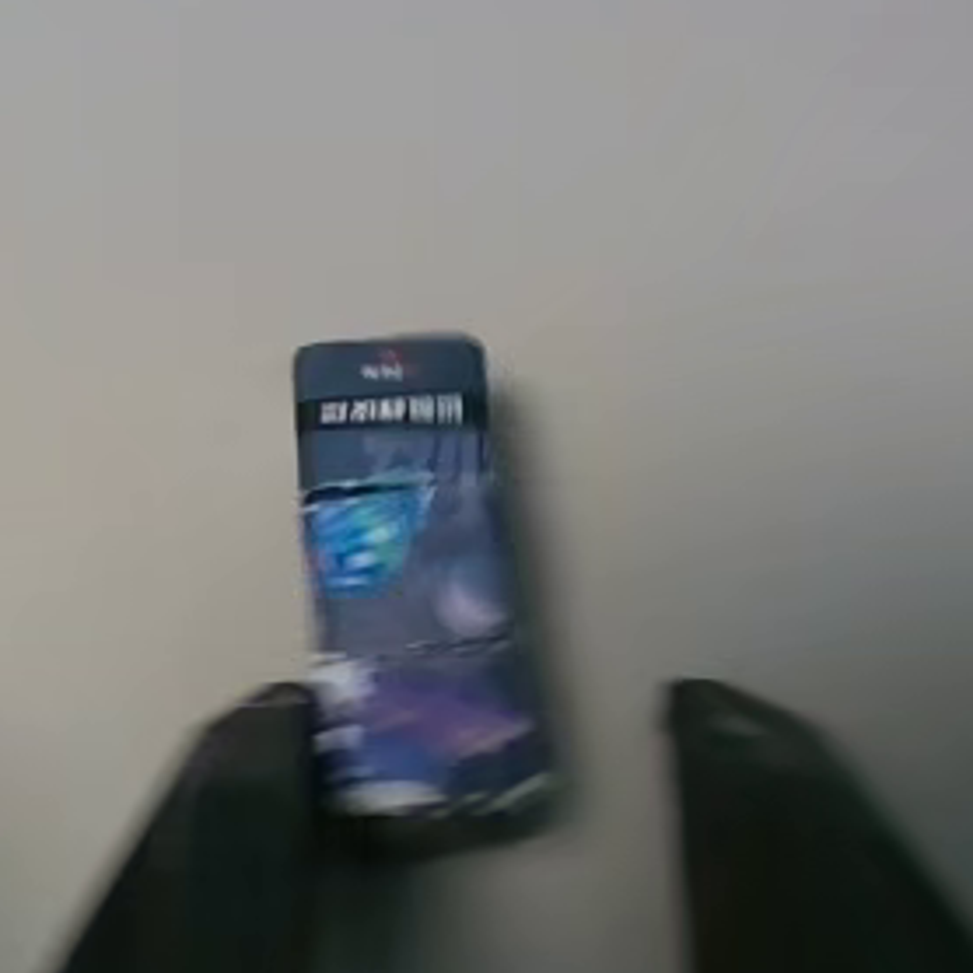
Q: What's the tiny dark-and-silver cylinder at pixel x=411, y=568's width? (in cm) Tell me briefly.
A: Maybe 1.6 centimetres.
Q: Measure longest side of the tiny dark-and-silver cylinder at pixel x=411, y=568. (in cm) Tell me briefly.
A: Best guess, 4.0 centimetres.
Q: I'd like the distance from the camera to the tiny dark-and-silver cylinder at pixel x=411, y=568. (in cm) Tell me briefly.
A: That's 10.2 centimetres.
